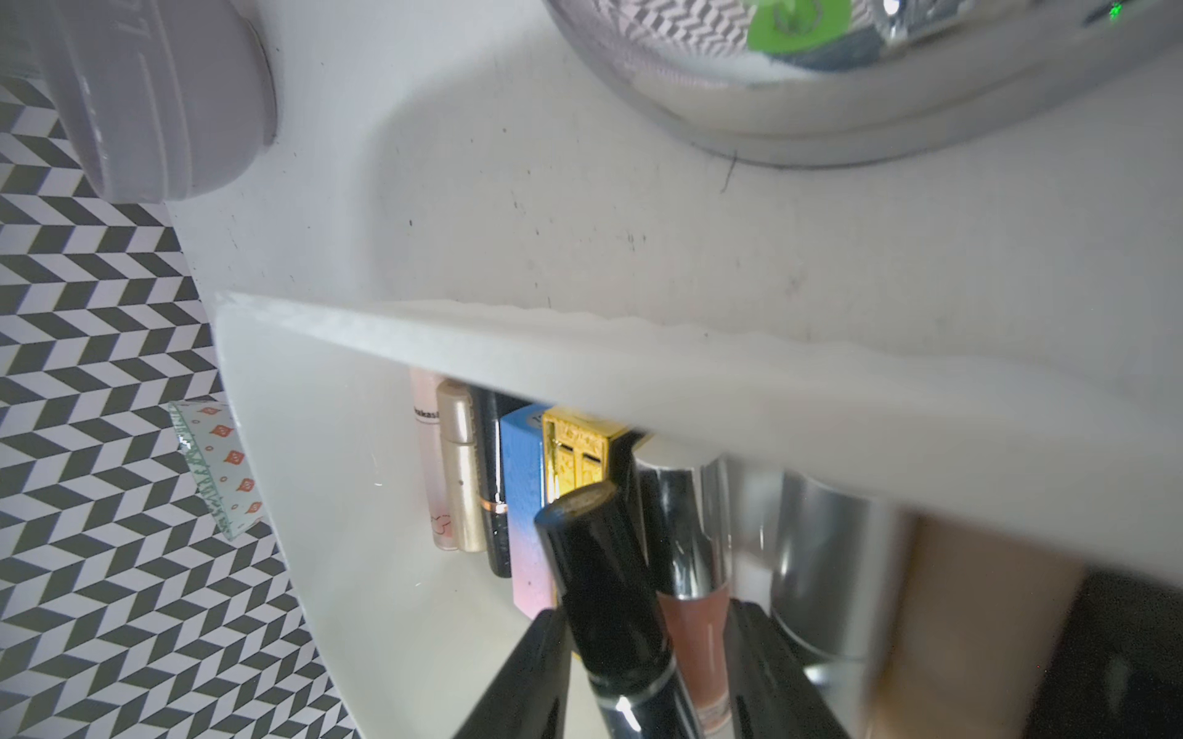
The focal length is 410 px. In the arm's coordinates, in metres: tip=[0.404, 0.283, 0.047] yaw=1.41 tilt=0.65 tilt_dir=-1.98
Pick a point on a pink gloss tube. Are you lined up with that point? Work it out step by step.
Pink gloss tube: pixel (694, 640)
Spot straight below the gripper: (643, 624)
Offset right in the picture ≈ 0.009 m
Offset up in the picture ≈ -0.006 m
Picture right, in the arm's axes = (cos(yaw), sin(yaw)) = (cos(1.41), sin(1.41)) = (0.160, 0.987)
Picture up, in the arm's axes = (-sin(yaw), cos(yaw)) = (-0.987, 0.160)
Move = offset right * picture right + offset up * picture up = 0.009 * (0.160, 0.987) + (-0.006) * (-0.987, 0.160) = (0.007, 0.008) m
Target = tip + move = (0.404, 0.283) + (0.007, 0.008) = (0.411, 0.291) m
Distance to move = sqrt(0.007^2 + 0.008^2) = 0.011 m
Lined up (within 0.02 m)? 0.011 < 0.02, so yes
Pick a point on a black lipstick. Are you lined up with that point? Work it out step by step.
Black lipstick: pixel (609, 576)
Spot straight below the gripper: (643, 624)
Offset right in the picture ≈ -0.005 m
Offset up in the picture ≈ 0.013 m
Picture right, in the arm's axes = (cos(yaw), sin(yaw)) = (cos(1.41), sin(1.41)) = (0.160, 0.987)
Picture up, in the arm's axes = (-sin(yaw), cos(yaw)) = (-0.987, 0.160)
Move = offset right * picture right + offset up * picture up = -0.005 * (0.160, 0.987) + 0.013 * (-0.987, 0.160) = (-0.014, -0.003) m
Target = tip + move = (0.404, 0.283) + (-0.014, -0.003) = (0.390, 0.280) m
Distance to move = sqrt((-0.014)^2 + (-0.003)^2) = 0.014 m
Lined up (within 0.02 m)? 0.014 < 0.02, so yes
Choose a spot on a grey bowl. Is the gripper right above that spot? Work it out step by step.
Grey bowl: pixel (160, 95)
Spot straight below the gripper: (643, 624)
Offset right in the picture ≈ -0.218 m
Offset up in the picture ≈ 0.128 m
Picture right, in the arm's axes = (cos(yaw), sin(yaw)) = (cos(1.41), sin(1.41)) = (0.160, 0.987)
Picture up, in the arm's axes = (-sin(yaw), cos(yaw)) = (-0.987, 0.160)
Move = offset right * picture right + offset up * picture up = -0.218 * (0.160, 0.987) + 0.128 * (-0.987, 0.160) = (-0.161, -0.195) m
Target = tip + move = (0.404, 0.283) + (-0.161, -0.195) = (0.243, 0.088) m
Distance to move = sqrt((-0.161)^2 + (-0.195)^2) = 0.253 m
Lined up (within 0.02 m)? 0.253 >= 0.02, so no
